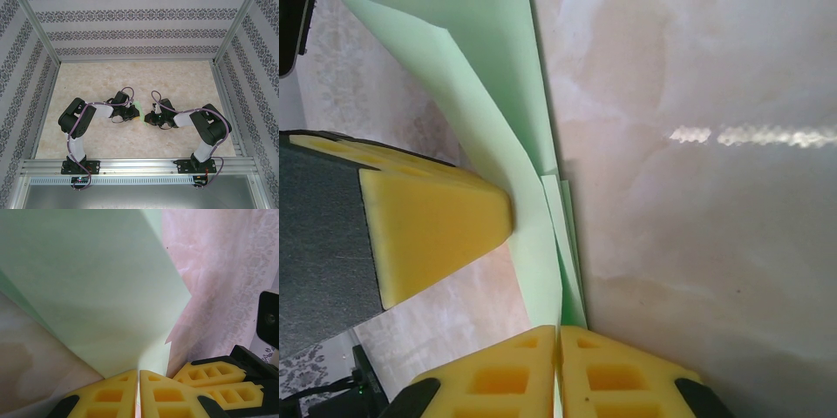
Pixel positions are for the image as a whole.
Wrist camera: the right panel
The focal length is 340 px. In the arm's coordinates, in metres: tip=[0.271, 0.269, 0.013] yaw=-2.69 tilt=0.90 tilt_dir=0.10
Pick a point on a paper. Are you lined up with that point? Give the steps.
Paper: pixel (541, 262)
Where the gripper would land if lowered straight down: (568, 338)
Error right in the picture: about -0.008 m
Error up in the picture: about 0.020 m
Picture right, in the arm's axes = (cos(yaw), sin(yaw)) = (cos(-2.69), sin(-2.69)) = (-0.900, -0.436)
Picture up, in the arm's axes = (-sin(yaw), cos(yaw)) = (0.436, -0.900)
Move = error right * picture right + error up * picture up = -0.008 * (-0.900, -0.436) + 0.020 * (0.436, -0.900) = (0.016, -0.015) m
New position = tip + move = (0.271, 0.269) + (0.016, -0.015) = (0.287, 0.254) m
Distance to move = sqrt(0.016^2 + (-0.015)^2) = 0.022 m
Lined up (within 0.02 m)? 0.022 >= 0.02, so no
